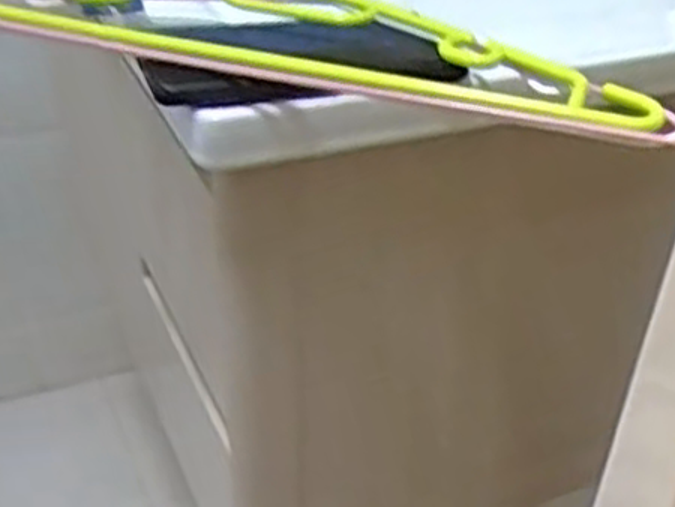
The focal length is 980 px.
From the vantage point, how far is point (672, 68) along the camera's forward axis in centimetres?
58.7

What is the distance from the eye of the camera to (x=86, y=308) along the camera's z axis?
1.482 meters

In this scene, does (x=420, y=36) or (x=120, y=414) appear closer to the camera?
(x=420, y=36)

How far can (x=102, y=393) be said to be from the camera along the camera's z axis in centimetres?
150.8

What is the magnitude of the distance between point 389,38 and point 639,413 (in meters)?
0.232

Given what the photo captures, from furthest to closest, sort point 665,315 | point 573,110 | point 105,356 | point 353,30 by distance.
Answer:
point 105,356, point 353,30, point 573,110, point 665,315

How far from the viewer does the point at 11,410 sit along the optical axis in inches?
59.52

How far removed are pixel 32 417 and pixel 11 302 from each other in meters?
0.183

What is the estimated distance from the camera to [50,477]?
4.993ft

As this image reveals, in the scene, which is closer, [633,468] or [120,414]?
[633,468]

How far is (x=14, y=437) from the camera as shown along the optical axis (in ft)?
4.989

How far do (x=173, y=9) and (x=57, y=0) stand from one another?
0.060 metres

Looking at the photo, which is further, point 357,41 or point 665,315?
point 357,41

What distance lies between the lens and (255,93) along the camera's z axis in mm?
485

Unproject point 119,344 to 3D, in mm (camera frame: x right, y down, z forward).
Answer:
(-327, 138, 1499)

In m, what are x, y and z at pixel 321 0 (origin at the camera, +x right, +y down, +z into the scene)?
(-0.008, -0.137, 0.551)

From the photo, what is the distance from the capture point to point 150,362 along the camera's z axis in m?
1.483

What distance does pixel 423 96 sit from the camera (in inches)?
17.92

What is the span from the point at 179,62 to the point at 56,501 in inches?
46.96

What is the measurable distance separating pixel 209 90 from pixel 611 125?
0.623 feet

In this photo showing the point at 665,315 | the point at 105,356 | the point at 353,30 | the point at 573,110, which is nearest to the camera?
the point at 665,315

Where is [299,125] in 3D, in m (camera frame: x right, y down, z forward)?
(-0.019, -0.064, 0.502)

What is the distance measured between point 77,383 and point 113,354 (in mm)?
71
